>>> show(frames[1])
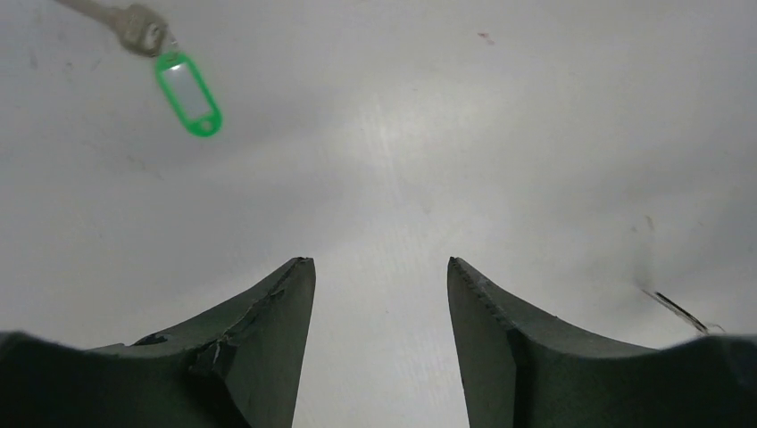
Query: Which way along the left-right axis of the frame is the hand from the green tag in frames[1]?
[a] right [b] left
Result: a
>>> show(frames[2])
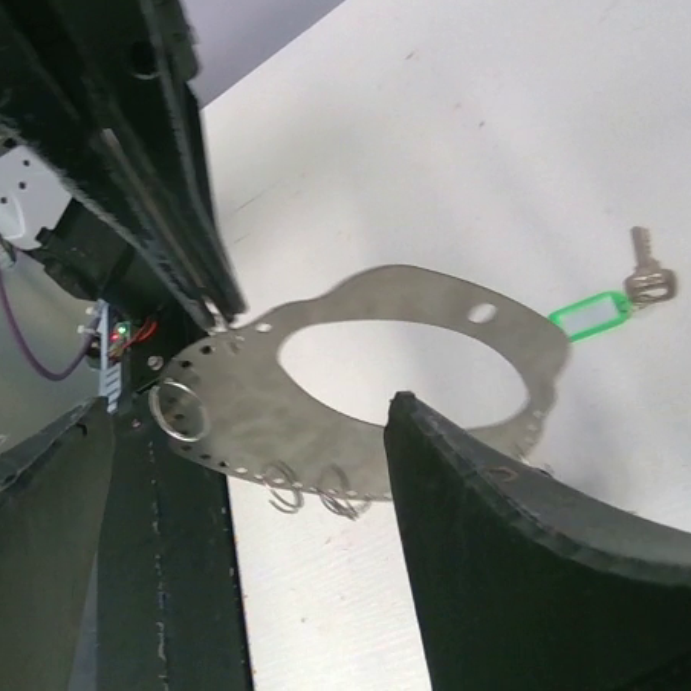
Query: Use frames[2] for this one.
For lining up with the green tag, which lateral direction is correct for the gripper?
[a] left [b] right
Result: b
